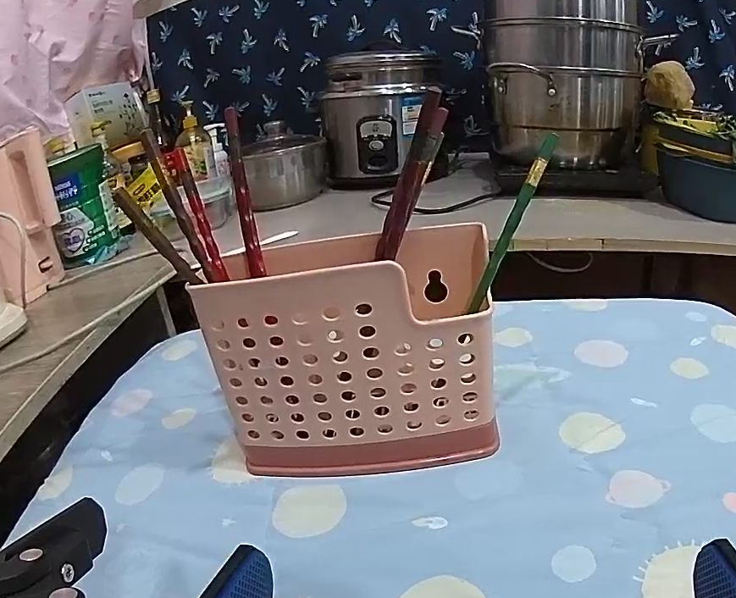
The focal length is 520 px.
Is the distance from the camera to the point at <585, 324> greater than the distance to the desk at <651, 513>? Reply YES or NO.
Answer:
YES
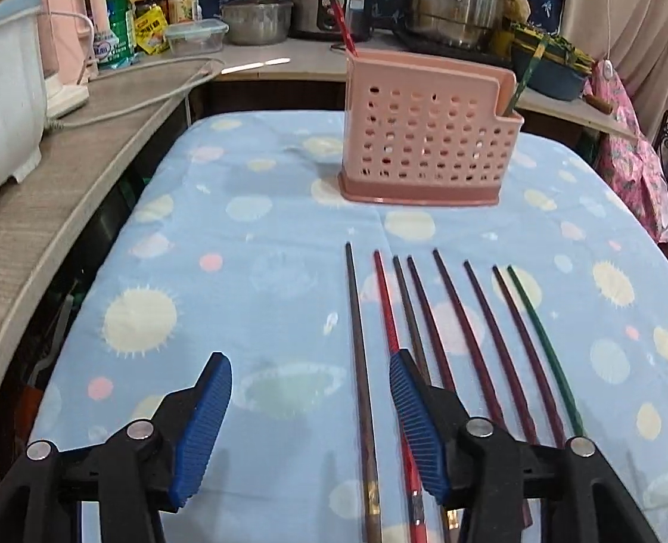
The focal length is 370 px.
Is the distance from the camera to the pink perforated holder at <421, 137> greater than the distance to the point at <555, 351>? Reply YES or NO.
Answer:
YES
